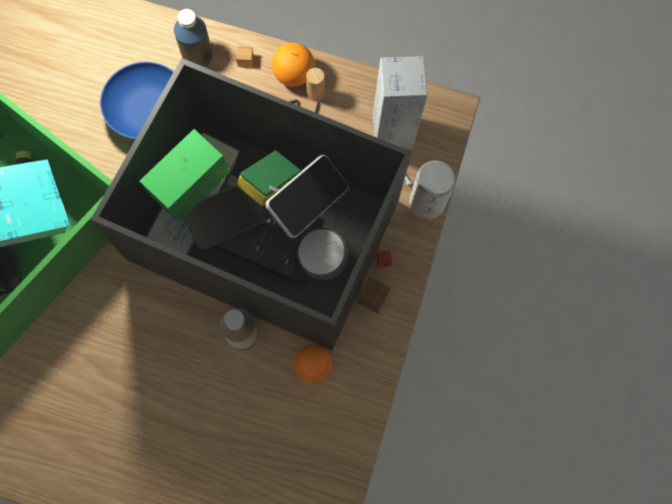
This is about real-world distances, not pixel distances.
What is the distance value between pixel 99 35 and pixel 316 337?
74.1 cm

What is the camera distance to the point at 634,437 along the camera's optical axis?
6.790 ft

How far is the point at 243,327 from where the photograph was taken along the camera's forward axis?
3.983ft

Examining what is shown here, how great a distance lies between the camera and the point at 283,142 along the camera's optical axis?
1.352 m

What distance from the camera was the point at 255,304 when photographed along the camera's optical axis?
1225mm

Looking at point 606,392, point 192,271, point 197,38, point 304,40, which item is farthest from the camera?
point 304,40

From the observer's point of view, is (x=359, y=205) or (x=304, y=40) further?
(x=304, y=40)

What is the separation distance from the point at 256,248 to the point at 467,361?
1.013 meters

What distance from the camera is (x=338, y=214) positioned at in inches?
54.71

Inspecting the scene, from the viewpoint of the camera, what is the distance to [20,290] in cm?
121.9

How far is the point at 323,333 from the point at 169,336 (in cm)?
29.2

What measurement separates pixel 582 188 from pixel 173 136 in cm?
139.7

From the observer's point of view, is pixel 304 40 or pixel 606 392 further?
pixel 304 40

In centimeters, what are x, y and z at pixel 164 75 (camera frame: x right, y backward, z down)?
(-32.1, -144.0, -33.2)

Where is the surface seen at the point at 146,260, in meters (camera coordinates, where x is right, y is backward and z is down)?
(-0.315, -1.276, 0.015)

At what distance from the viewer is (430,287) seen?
2.179 meters

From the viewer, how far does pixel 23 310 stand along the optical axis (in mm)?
1267
